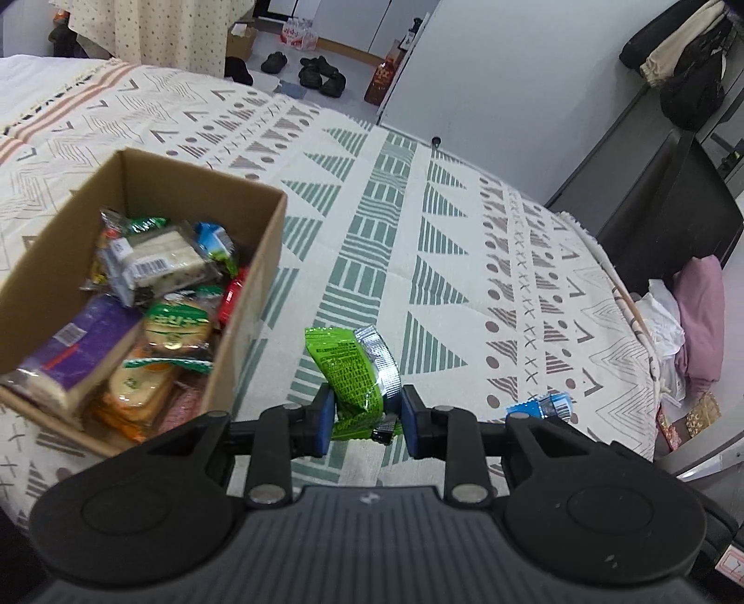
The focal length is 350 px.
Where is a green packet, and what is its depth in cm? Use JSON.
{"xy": [355, 361], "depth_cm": 14.3}
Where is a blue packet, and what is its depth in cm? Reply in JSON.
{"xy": [213, 238], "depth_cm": 24.4}
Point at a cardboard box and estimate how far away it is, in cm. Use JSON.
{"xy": [238, 45], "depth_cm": 138.5}
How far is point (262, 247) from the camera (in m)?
0.20
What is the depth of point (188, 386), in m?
0.20
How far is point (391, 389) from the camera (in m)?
0.14
